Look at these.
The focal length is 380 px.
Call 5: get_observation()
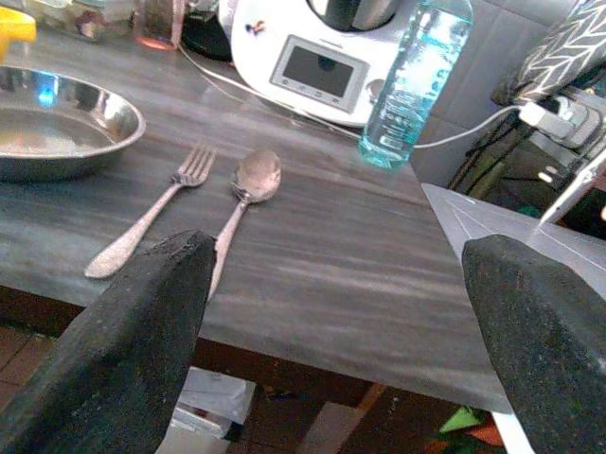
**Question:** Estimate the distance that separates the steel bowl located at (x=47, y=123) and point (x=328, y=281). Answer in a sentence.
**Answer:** A string stretched from the steel bowl located at (x=47, y=123) to point (x=328, y=281) would measure 0.252 m.

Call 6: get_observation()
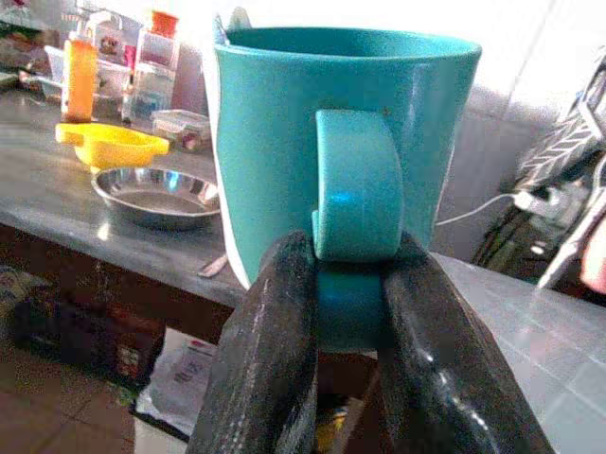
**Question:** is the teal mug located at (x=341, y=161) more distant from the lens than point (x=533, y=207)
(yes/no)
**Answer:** No

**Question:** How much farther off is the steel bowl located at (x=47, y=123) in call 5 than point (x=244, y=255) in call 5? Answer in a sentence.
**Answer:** The depth offset of the steel bowl located at (x=47, y=123) in call 5 relative to point (x=244, y=255) in call 5 is 0.046 m.

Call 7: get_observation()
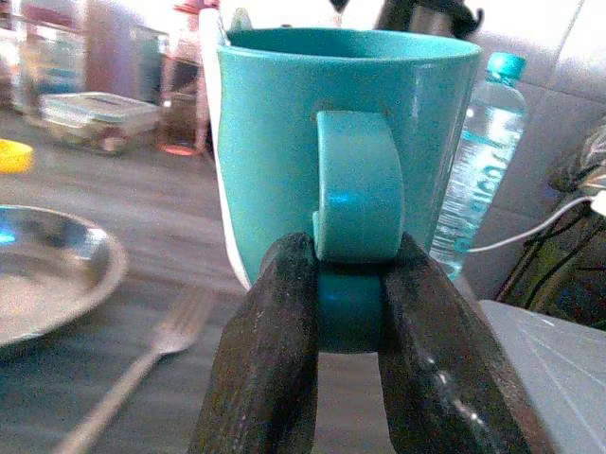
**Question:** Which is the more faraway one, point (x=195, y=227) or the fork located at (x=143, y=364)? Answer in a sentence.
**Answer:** Of point (x=195, y=227) and the fork located at (x=143, y=364), the one sitting further away is point (x=195, y=227).

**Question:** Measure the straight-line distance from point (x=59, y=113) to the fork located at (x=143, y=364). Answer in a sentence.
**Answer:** The segment joining point (x=59, y=113) and the fork located at (x=143, y=364) has a length of 0.416 m.

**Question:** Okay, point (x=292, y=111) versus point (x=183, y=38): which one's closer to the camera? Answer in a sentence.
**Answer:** Of point (x=292, y=111) and point (x=183, y=38), the one in front from the camera's view is point (x=292, y=111).

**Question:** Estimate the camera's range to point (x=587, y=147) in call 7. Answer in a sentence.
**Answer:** The distance between the lens and point (x=587, y=147) in call 7 is 0.554 m.

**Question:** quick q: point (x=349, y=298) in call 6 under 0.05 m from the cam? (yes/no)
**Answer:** No

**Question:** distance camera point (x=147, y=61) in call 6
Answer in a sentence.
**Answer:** The depth at point (x=147, y=61) in call 6 is 0.804 m.

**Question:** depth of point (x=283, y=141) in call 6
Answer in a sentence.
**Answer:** The distance from the camera to point (x=283, y=141) in call 6 comes out to 0.092 m.

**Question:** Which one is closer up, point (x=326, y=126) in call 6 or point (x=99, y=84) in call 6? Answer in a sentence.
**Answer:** Out of point (x=326, y=126) in call 6 and point (x=99, y=84) in call 6, closest to the camera is point (x=326, y=126) in call 6.

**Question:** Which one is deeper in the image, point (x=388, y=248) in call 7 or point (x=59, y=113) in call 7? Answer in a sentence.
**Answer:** Of point (x=59, y=113) in call 7 and point (x=388, y=248) in call 7, the one farther from the camera is point (x=59, y=113) in call 7.

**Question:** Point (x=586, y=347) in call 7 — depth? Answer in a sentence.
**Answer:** The depth at point (x=586, y=347) in call 7 is 0.353 m.

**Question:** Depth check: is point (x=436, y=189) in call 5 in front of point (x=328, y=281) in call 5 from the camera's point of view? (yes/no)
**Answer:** No

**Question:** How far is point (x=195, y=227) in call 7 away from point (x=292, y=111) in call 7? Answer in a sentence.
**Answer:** Point (x=195, y=227) in call 7 and point (x=292, y=111) in call 7 sit about 0.309 m from each other.

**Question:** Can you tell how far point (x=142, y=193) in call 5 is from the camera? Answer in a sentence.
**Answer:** The picture puts point (x=142, y=193) in call 5 at a depth of 0.278 m.

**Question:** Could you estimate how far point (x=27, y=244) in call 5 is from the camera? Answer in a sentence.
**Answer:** Along the camera's viewing axis, point (x=27, y=244) in call 5 is 0.212 m out.

